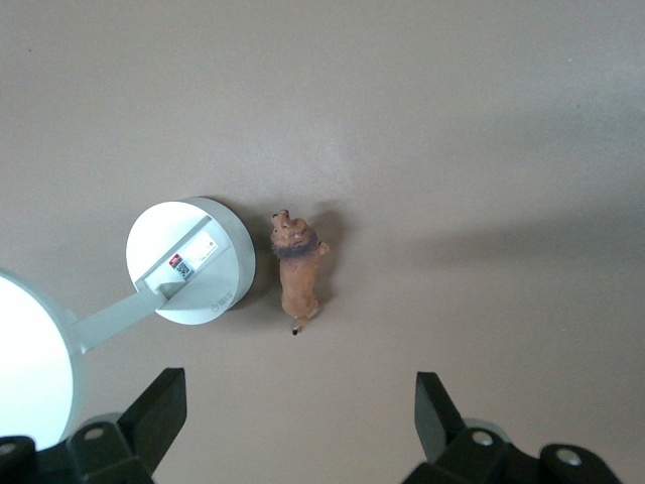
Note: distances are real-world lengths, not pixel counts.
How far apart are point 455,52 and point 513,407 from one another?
30.4cm

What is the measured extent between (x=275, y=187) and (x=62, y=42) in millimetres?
251

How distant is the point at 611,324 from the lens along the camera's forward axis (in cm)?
31.1

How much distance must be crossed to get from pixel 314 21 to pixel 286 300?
0.228 m

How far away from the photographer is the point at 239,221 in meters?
0.367

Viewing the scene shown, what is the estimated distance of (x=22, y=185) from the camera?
0.422m

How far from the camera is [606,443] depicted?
334mm

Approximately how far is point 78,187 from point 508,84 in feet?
1.367

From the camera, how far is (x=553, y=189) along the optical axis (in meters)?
0.299

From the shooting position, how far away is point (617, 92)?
275 mm

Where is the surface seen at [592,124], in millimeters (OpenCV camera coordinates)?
(195, -89, 284)

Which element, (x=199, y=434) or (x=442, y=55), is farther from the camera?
(x=199, y=434)

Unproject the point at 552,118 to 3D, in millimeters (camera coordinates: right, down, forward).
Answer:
(169, -95, 289)

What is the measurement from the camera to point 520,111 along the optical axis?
11.53 inches

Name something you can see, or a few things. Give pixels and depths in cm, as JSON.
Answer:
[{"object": "small round white stand", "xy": [191, 259], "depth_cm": 36.4}, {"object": "lion statue", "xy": [296, 270], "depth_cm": 30.2}]

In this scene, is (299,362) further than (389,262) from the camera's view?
Yes

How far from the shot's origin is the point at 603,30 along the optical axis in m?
0.270

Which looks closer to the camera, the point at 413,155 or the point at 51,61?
the point at 413,155
